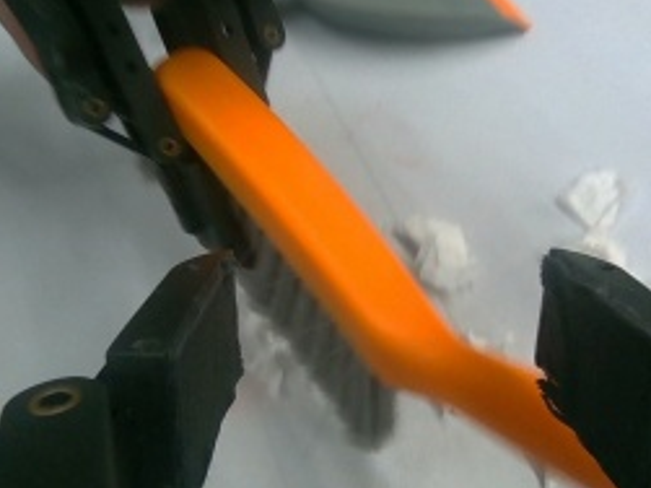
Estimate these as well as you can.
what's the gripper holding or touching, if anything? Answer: looks like an orange-handled brush
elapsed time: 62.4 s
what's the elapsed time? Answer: 62.4 s
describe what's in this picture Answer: Dark gripper parts surround an orange brush with grey bristles over a pale surface with crumpled white bits on it, and a grey and orange object sits at the top edge.
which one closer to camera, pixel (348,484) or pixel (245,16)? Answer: pixel (245,16)
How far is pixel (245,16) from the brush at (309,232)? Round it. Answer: about 8 cm
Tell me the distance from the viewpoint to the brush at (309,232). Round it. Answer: about 14 cm
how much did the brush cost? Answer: Can't tell the price from a photo.
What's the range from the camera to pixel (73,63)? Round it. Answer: about 15 cm
